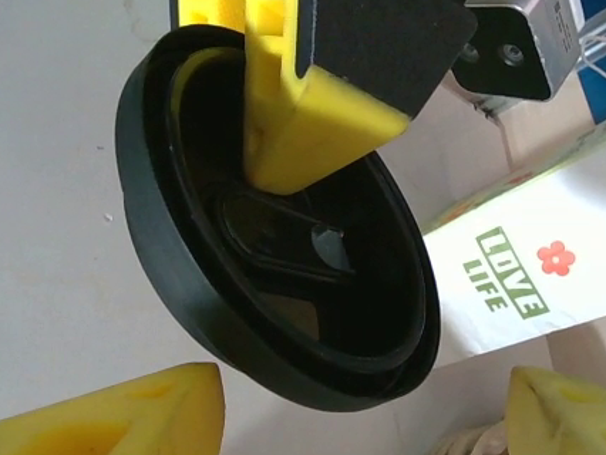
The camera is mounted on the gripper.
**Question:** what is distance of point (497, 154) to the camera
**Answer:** Point (497, 154) sits about 786mm away.

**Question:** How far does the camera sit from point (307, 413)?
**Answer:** 400mm, roughly.

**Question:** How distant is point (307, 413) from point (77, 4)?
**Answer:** Roughly 333mm.

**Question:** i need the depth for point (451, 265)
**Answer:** The depth is 438mm.

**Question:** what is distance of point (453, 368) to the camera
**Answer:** 524mm.

